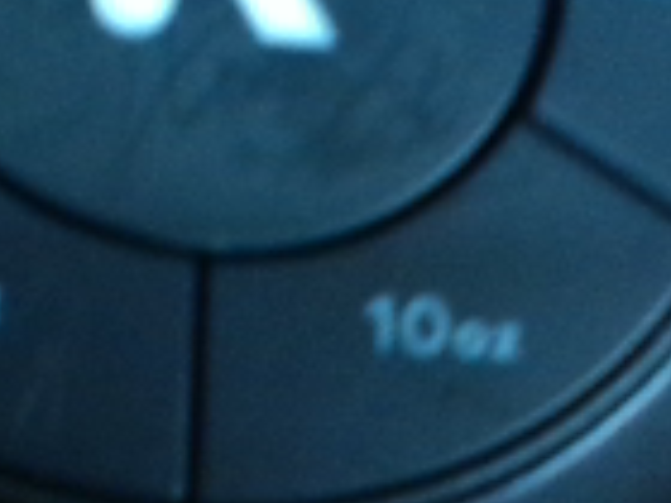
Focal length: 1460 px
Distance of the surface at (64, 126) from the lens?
I'd say 7.7 cm.
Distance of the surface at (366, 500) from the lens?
I'd say 7.6 cm.
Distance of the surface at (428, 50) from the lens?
I'd say 8.2 cm.
